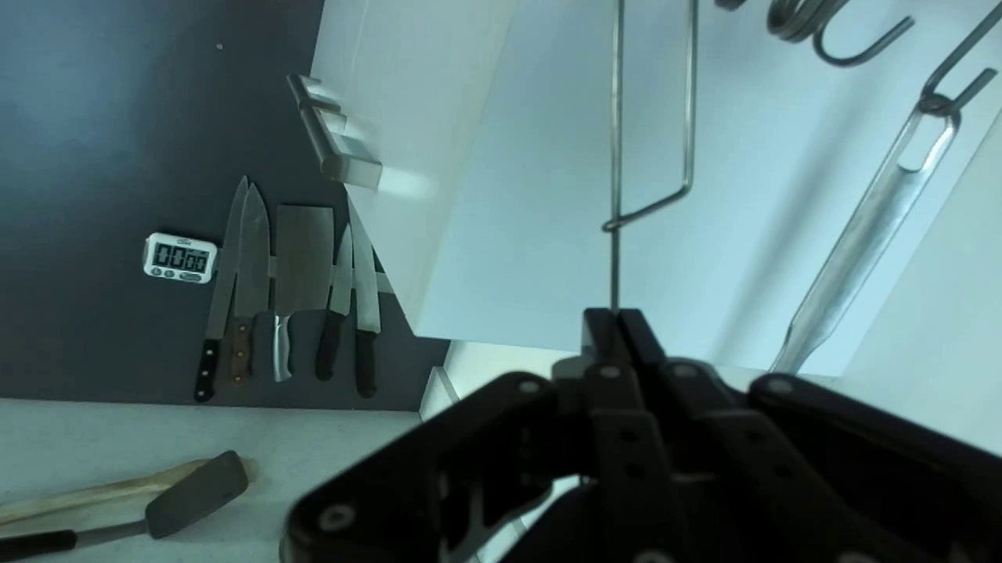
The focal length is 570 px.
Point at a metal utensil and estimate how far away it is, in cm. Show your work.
Pixel: (304, 224)
Opposite edges: (275, 293), (327, 294)
Apparent size = √((327 - 275)² + (294 - 293)²) = 52 px
Real size ≈ 7.5 cm
Depth = focal length · real size / apparent size = 570 · 7.5 / 52 = 82.2 cm
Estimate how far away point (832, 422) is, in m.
0.108
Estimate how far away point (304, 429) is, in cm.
91.7
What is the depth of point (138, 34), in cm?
67.3
